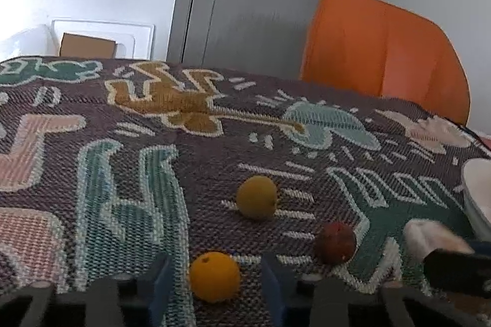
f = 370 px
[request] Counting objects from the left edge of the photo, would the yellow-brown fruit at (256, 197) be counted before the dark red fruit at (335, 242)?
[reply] Yes.
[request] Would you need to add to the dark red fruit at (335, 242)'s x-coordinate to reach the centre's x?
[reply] No.
